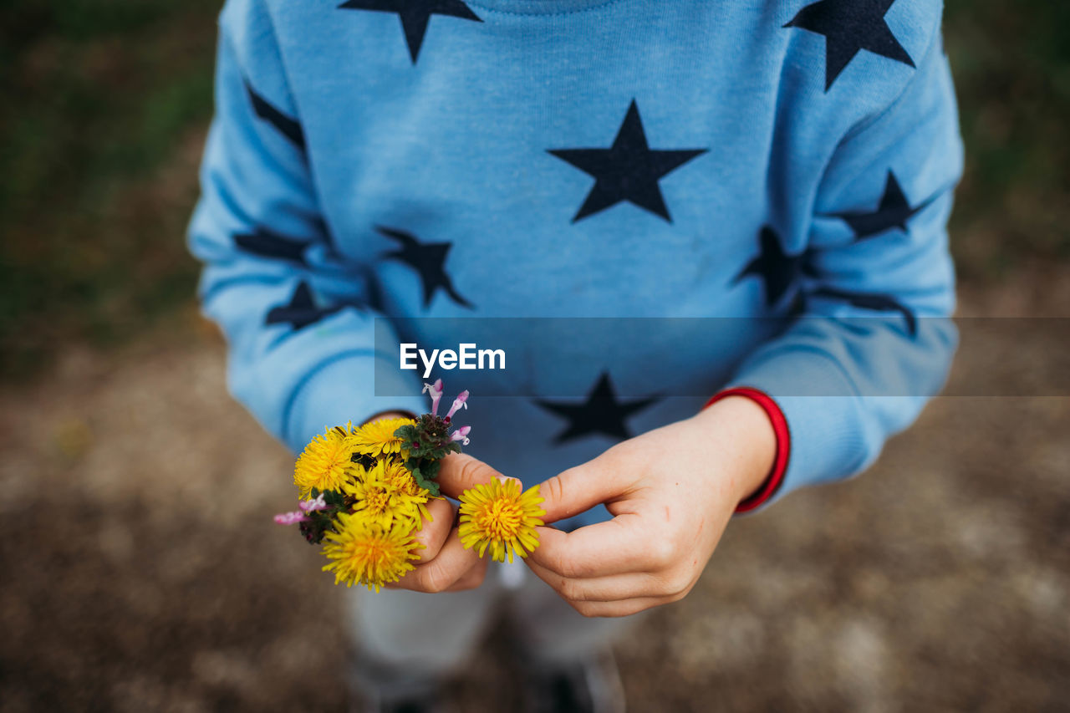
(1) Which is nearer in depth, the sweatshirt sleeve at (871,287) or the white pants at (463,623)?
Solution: The sweatshirt sleeve.
